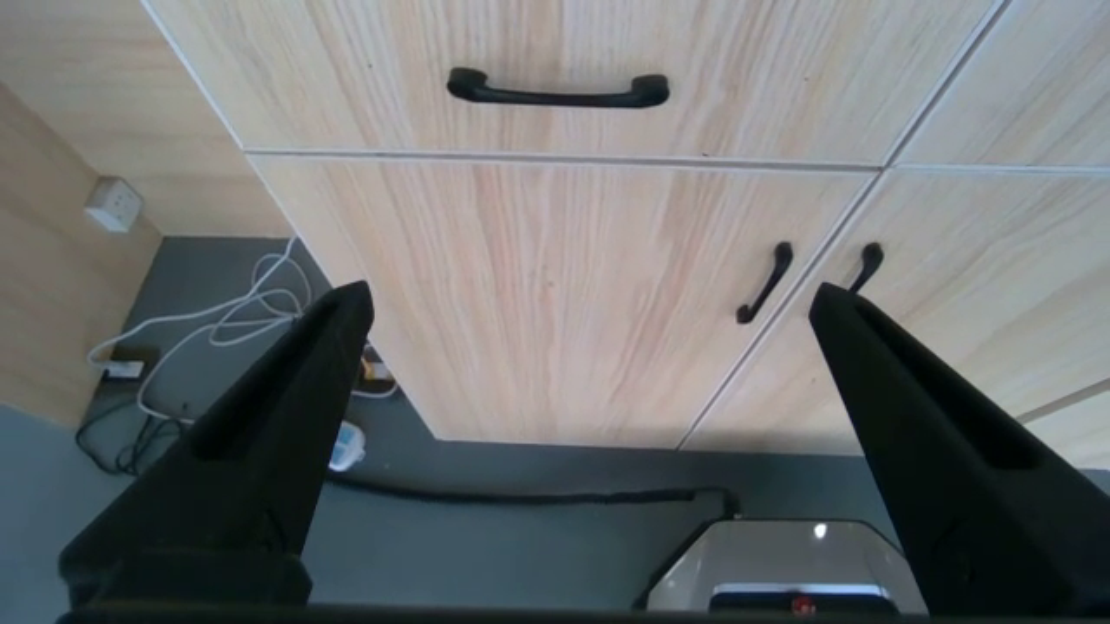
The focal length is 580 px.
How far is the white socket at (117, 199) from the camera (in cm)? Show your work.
Real span ≈ 9.5 cm
Endpoints: (102, 226), (127, 182)
Span in pixels = sqrt((127 - 102)^2 + (226 - 182)^2) = 51 px
Depth = focal length * real span / span in pixels = 580 * 9.5 / 51 = 108.0 cm
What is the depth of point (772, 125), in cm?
36.1
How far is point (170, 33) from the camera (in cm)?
31.5
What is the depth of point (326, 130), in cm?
37.3
